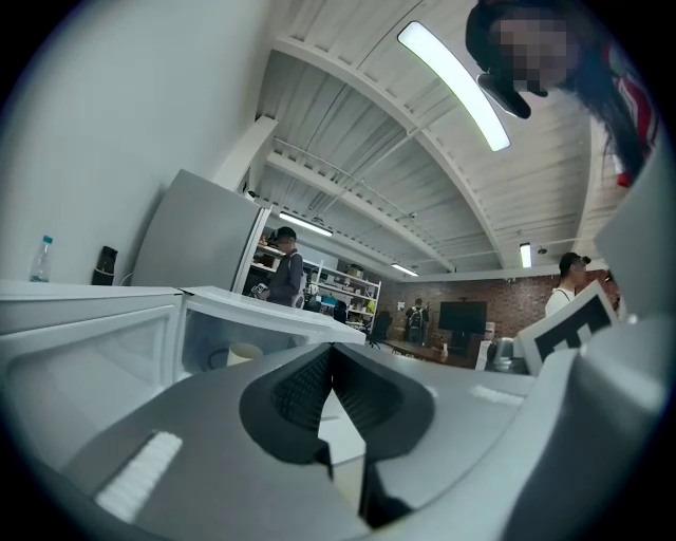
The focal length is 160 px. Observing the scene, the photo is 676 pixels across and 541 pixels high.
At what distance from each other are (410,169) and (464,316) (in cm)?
310.4

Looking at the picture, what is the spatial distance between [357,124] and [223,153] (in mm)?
1326

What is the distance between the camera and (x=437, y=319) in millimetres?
3408

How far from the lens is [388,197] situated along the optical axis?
7.427ft

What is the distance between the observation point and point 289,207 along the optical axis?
3.198 meters

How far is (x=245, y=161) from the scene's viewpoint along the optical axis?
1191 millimetres

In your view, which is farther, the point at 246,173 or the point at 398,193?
the point at 398,193

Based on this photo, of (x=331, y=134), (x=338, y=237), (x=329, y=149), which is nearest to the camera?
(x=331, y=134)

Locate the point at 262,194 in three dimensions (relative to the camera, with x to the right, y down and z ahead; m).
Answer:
(-1.461, -1.495, 2.910)

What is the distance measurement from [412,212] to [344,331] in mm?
2680

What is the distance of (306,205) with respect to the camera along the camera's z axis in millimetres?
3004

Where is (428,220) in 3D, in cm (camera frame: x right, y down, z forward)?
(163.6, -84.3, 249.0)

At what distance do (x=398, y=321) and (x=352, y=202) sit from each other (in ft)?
10.525

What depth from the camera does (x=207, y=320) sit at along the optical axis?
0.404 m

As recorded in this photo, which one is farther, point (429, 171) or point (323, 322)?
point (429, 171)

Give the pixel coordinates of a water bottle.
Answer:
(41,259)

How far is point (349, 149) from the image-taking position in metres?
1.651

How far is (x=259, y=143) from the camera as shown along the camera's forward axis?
1.266 meters
